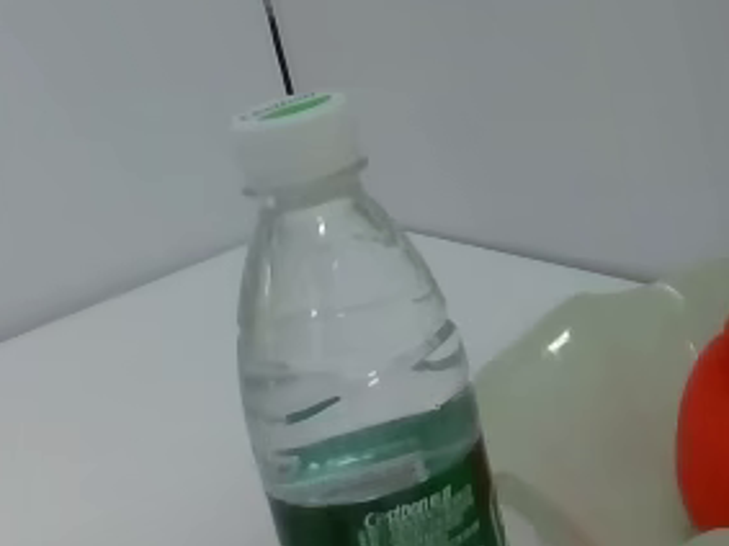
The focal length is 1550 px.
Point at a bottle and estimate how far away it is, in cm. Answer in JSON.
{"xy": [361, 410], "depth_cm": 39.0}
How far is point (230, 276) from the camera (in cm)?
89.4
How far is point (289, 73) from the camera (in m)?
0.96
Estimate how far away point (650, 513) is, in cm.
50.3
